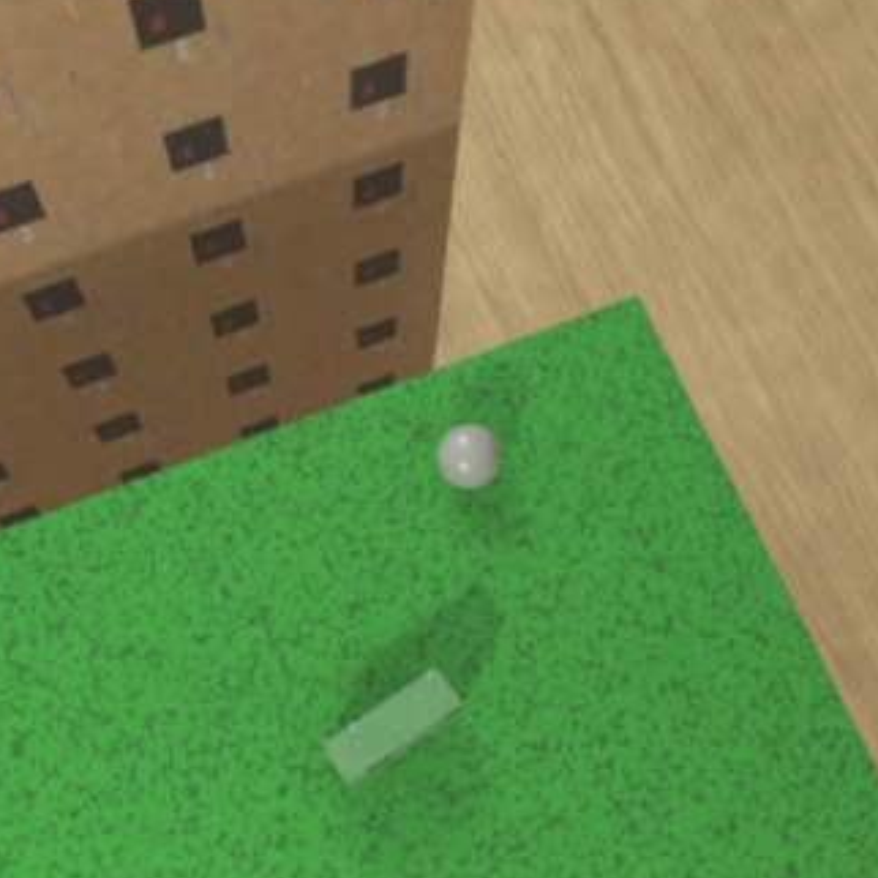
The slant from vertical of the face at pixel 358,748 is 89 deg.
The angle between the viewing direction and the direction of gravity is 21 deg.
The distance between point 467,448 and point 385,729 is 18.2 centimetres.
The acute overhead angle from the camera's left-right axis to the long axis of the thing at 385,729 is 35 deg.
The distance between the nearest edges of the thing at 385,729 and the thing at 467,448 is 12.1 centimetres.
